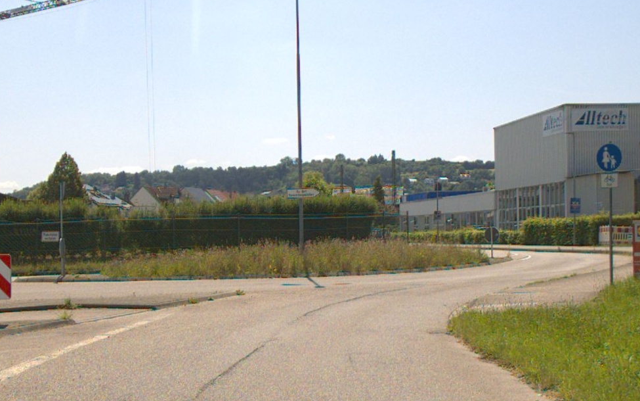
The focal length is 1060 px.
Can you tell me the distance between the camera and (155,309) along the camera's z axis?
2275cm

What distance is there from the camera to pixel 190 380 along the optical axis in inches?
466

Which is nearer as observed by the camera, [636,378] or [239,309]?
[636,378]

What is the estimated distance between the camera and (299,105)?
121 ft

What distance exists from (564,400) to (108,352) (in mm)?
7046

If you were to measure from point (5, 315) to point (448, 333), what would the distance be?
9.62 m

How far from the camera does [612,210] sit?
6888 cm

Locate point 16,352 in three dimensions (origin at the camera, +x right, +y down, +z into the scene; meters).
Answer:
(-4.35, 2.06, 14.98)

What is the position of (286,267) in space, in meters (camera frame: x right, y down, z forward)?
(-1.11, 2.12, 35.00)

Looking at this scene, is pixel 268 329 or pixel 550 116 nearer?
pixel 268 329

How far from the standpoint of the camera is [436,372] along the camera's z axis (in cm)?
1254

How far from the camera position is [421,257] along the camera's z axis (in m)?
36.8

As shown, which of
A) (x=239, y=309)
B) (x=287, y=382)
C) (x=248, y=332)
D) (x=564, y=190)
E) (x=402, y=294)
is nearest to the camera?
(x=287, y=382)

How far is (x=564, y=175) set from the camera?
7423 cm

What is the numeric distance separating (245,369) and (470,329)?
4663mm

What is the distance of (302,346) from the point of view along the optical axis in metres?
15.7

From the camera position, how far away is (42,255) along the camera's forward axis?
44.8m

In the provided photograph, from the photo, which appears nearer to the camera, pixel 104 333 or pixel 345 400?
pixel 345 400

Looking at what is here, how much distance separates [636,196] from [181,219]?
4077 centimetres

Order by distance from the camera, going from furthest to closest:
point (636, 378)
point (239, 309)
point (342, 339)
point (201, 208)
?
point (201, 208) → point (239, 309) → point (342, 339) → point (636, 378)

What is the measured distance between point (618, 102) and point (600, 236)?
632 inches

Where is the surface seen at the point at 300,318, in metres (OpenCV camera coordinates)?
(-0.39, 2.20, 20.68)

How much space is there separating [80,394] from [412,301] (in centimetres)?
1481
